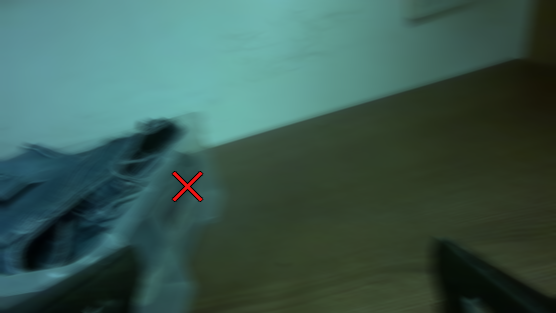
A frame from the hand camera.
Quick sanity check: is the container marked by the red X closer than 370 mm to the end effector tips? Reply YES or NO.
YES

